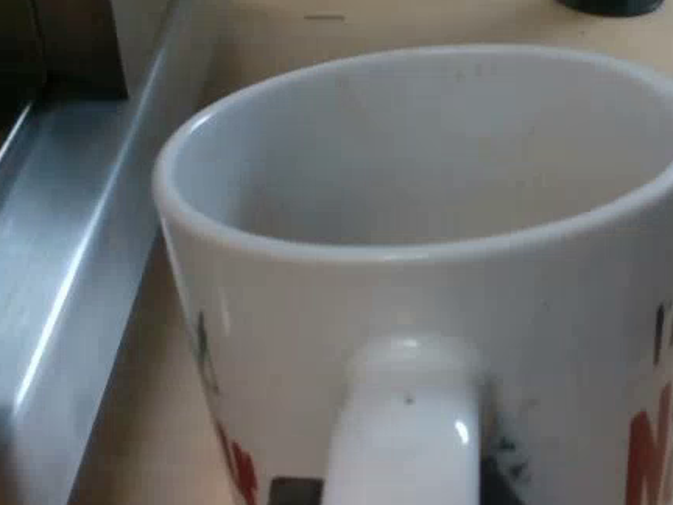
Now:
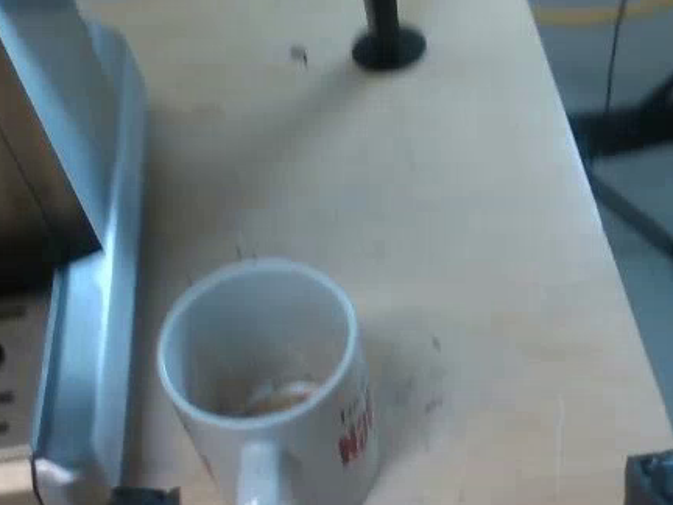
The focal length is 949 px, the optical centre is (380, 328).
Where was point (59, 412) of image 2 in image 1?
out of view
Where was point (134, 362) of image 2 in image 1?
[139, 331]
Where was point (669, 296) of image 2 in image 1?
out of view
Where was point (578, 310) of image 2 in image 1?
out of view
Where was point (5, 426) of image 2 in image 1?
out of view
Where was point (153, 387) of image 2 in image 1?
[166, 379]
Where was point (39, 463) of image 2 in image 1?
out of view
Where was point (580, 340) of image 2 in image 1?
out of view
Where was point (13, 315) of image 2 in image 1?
out of view
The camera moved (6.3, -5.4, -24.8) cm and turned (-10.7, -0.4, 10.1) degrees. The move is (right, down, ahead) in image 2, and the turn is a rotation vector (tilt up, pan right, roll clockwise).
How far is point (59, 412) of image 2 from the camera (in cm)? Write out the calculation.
Match in image 1: out of view, so can't triangulate
Estimated depth ≈ 42.4 cm
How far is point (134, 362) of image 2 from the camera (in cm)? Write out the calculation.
Match in image 1: (139, 331)
Lens distortion: small
Without the rotation = (139, 331) rotated by (10.7, 0.4, -10.1) degrees = (132, 195)
Parallax in y = 195 − 362 = -167 px
Pixels from centre = 195 − 328 = -133 px
Depth = (focal length × move down − pixels from centre × move ahead) ÷ parallax = (949 × (-5.4) − (-133) × (-24.8)) ÷ (-167) = (-5124.6 − 3298.4) ÷ (-167) = -8423 ÷ (-167) = 50.4 cm
